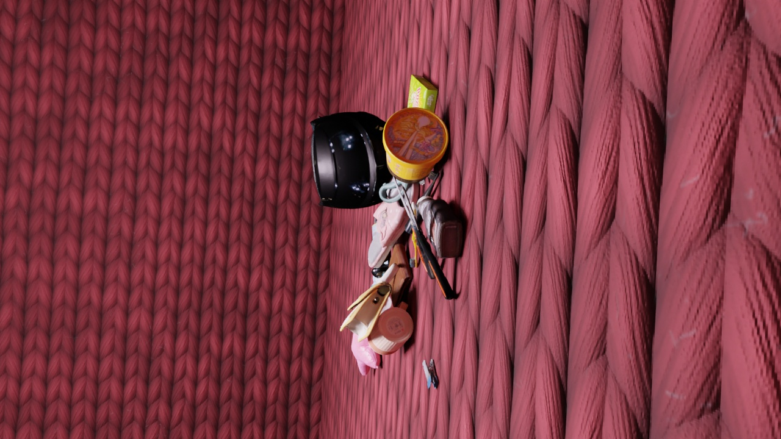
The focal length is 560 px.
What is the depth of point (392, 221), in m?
1.270
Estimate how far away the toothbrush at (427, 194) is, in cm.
112.2
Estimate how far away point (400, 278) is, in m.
1.273
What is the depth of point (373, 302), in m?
1.204
